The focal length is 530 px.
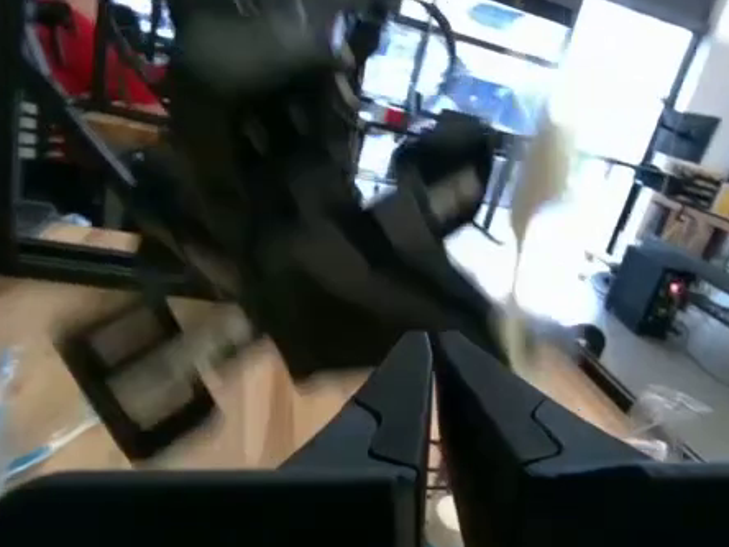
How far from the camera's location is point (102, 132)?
4.904 ft

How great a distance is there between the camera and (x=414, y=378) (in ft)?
0.267

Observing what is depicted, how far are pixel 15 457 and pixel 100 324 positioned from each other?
0.936ft

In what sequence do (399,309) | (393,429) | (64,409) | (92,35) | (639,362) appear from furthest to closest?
1. (639,362)
2. (92,35)
3. (64,409)
4. (399,309)
5. (393,429)

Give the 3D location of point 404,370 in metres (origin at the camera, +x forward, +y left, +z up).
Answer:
(0.085, -0.006, -0.015)

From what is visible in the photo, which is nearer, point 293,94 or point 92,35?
point 293,94

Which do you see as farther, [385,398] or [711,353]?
[711,353]

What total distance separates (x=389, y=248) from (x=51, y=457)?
1.092 feet

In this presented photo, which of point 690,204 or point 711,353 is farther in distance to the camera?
point 690,204

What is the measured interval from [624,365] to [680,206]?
139.1 cm

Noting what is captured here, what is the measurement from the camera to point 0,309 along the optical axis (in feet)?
1.752

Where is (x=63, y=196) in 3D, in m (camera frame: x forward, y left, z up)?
(1.646, 0.905, 0.232)

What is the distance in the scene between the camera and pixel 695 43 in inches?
166.56

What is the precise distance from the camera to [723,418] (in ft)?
8.050

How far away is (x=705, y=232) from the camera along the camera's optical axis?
3.366m

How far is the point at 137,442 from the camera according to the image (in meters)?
0.167

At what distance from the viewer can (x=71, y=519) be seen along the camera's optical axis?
0.036 metres

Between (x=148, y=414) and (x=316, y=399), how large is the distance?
1.170 feet

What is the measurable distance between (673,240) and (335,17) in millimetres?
3929

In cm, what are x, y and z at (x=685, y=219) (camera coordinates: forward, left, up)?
(344.3, -214.2, 36.0)

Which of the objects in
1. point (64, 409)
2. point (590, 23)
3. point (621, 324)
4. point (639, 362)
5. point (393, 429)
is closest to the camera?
point (393, 429)

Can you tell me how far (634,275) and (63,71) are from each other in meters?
3.161

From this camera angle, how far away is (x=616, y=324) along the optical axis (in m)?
3.274
